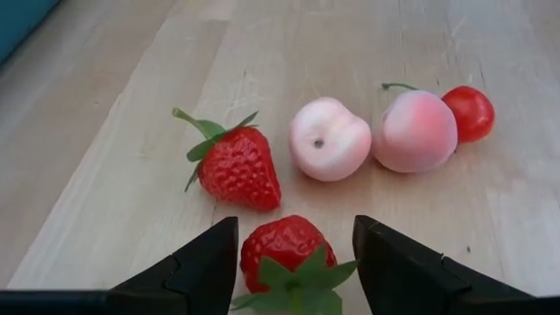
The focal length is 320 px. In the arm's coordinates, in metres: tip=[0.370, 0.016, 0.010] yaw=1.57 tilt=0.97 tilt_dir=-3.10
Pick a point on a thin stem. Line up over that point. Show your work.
Thin stem: pixel (386, 86)
Going straight down, the gripper lands at: (296, 233)
Gap right in the image ≈ 0.053 m
Gap up in the image ≈ 0.090 m
Image right, in the arm's axes = (cos(yaw), sin(yaw)) = (cos(1.57), sin(1.57)) = (0.001, 1.000)
Image up, in the arm's axes = (-sin(yaw), cos(yaw)) = (-1.000, 0.001)
Move = gap right * image right + gap up * image up = 0.053 * (0.001, 1.000) + 0.090 * (-1.000, 0.001) = (-0.090, 0.053) m
Target = tip + move = (0.370, 0.016) + (-0.090, 0.053) = (0.280, 0.069) m
Length of the move = sqrt((-0.090)^2 + 0.053^2) = 0.104 m
Lined up before the move (within 0.02 m)? 0.104 >= 0.02, so no
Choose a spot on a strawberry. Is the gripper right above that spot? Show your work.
Strawberry: pixel (294, 272)
Going straight down, the gripper lands at: (296, 233)
Gap right in the image ≈ -0.001 m
Gap up in the image ≈ -0.016 m
Image right, in the arm's axes = (cos(yaw), sin(yaw)) = (cos(1.57), sin(1.57)) = (0.001, 1.000)
Image up, in the arm's axes = (-sin(yaw), cos(yaw)) = (-1.000, 0.001)
Move = gap right * image right + gap up * image up = -0.001 * (0.001, 1.000) + (-0.016) * (-1.000, 0.001) = (0.016, -0.001) m
Target = tip + move = (0.370, 0.016) + (0.016, -0.001) = (0.386, 0.015) m
Length of the move = sqrt(0.016^2 + (-0.001)^2) = 0.016 m
Lined up (within 0.02 m)? 0.016 < 0.02, so yes
